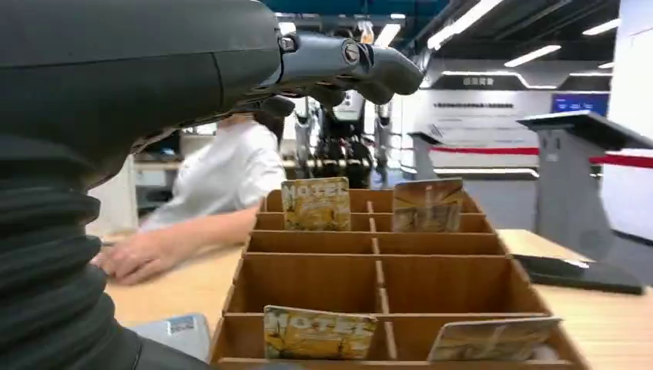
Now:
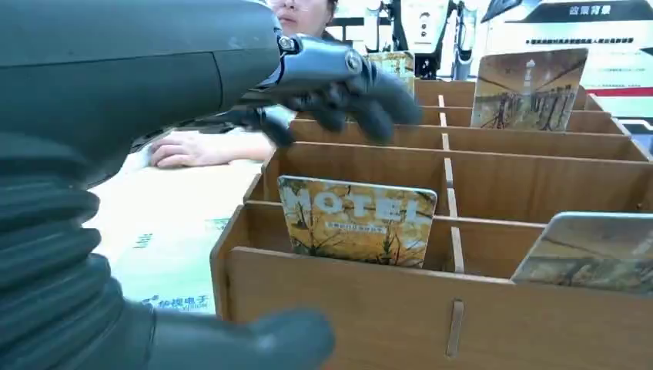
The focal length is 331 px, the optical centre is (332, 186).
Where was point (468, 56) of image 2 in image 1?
[387, 122]
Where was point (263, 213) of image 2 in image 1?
[238, 322]
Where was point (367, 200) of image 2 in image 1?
[329, 322]
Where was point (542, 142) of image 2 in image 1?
[443, 241]
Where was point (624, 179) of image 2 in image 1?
[496, 268]
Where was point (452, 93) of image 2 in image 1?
[378, 200]
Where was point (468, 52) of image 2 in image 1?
[387, 119]
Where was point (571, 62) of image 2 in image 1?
[454, 187]
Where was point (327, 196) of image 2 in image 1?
[300, 318]
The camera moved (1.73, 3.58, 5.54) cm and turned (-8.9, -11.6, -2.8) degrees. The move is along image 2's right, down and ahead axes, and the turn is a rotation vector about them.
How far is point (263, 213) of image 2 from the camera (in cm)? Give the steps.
Match in image 1: (238, 322)
Lens distortion: small
Without the rotation = (238, 322) rotated by (8.9, 11.6, 2.8) degrees = (305, 259)
Parallax in y = 259 - 213 = 46 px
Pixels from centre = 259 - 186 = 73 px
Depth = (focal length * move down - pixels from centre * move ahead) / parallax = (331 * 3.58 - 73 * 5.54) / 46 = (1184.98 - 404.42) / 46 = 780.56 / 46 = 17.0 cm
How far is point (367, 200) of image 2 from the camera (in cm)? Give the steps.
Match in image 1: (329, 322)
Lens distortion: small
Without the rotation = (329, 322) rotated by (8.9, 11.6, 2.8) degrees = (390, 268)
Parallax in y = 268 - 200 = 68 px
Pixels from centre = 268 - 186 = 82 px
Depth = (focal length * move down - pixels from centre * move ahead) / parallax = (331 * 3.58 - 82 * 5.54) / 68 = (1184.98 - 454.28) / 68 = 730.7 / 68 = 10.7 cm
